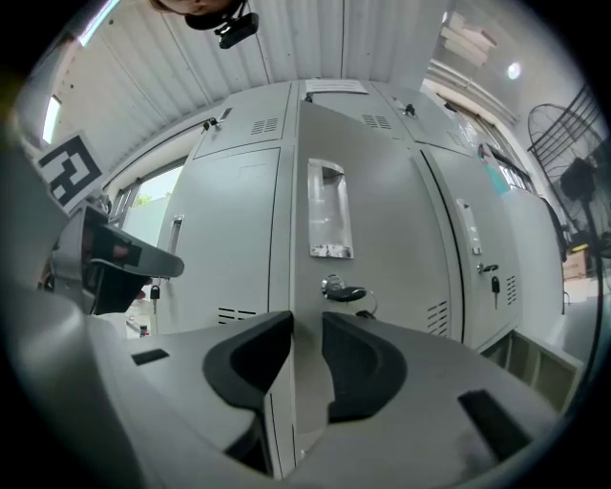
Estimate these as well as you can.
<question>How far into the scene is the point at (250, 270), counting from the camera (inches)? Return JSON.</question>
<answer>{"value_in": 8.2}</answer>
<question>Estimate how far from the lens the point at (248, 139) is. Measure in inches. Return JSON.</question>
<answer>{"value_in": 11.7}</answer>
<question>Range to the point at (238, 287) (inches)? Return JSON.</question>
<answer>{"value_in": 8.0}</answer>
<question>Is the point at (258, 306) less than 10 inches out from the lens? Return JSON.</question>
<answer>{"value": true}</answer>
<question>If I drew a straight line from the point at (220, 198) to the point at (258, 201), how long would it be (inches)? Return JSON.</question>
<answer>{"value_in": 3.5}</answer>
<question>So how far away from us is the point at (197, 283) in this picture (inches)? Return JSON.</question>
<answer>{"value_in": 8.3}</answer>
